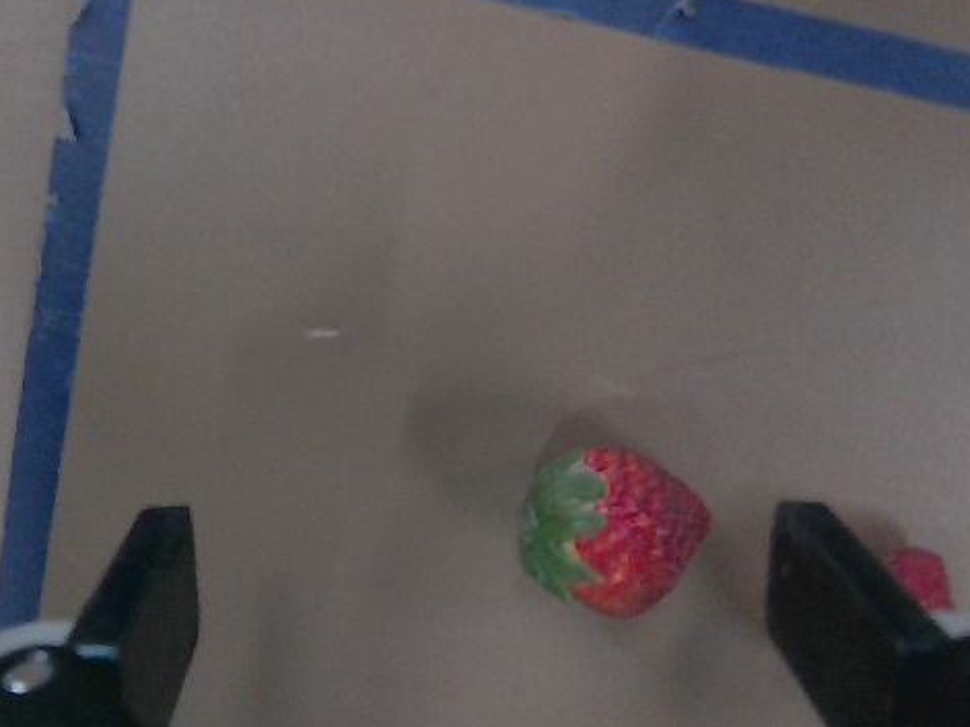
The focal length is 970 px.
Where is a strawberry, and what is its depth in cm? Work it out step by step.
Pixel: (614, 526)
Opposite edges: (534, 485), (678, 575)
Size in pixels = sqrt((678 - 534)**2 + (575 - 485)**2) = 170 px
Real size ~ 3.1 cm
Distance = focal length * real size / size in pixels = 970 * 3.1 / 170 = 17.7 cm
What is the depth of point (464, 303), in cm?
18.6
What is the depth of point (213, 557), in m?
0.202
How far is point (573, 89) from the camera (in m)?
0.174
